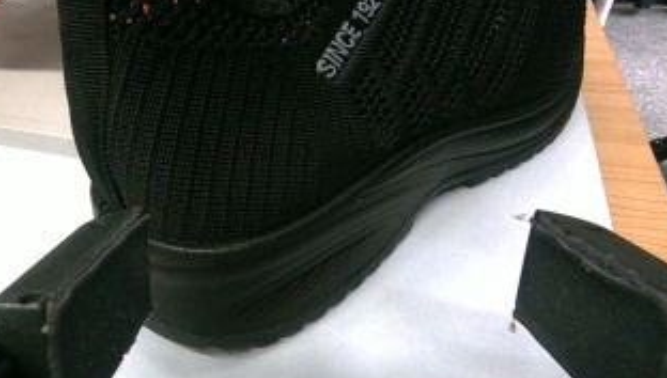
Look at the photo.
The camera sees the surface at (206, 235) at a depth of 0.125 metres.
In camera coordinates, the surface at (272, 353) has a depth of 0.141 metres.
The camera sees the surface at (332, 73) at a depth of 0.144 metres.
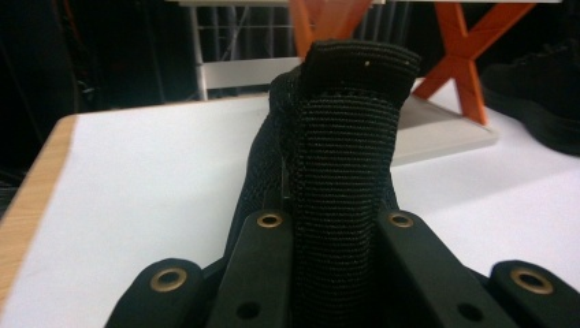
The camera sees the surface at (450, 104) at a depth of 0.505 metres.
In camera coordinates, the surface at (312, 283) has a depth of 0.077 metres.
The camera sees the surface at (225, 89) at a depth of 1.815 metres.
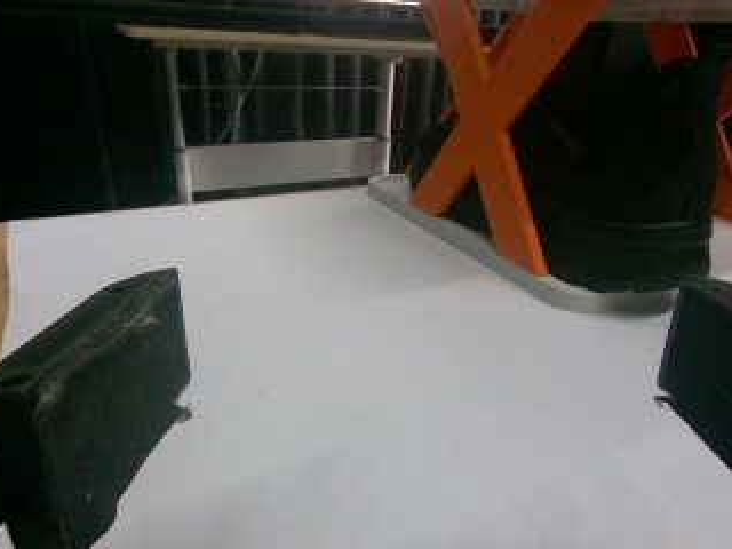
The camera sees the surface at (200, 248) at a depth of 0.334 metres.
In camera coordinates, the surface at (81, 282) has a depth of 0.283 metres.
The camera sees the surface at (88, 470) at a depth of 0.067 metres.
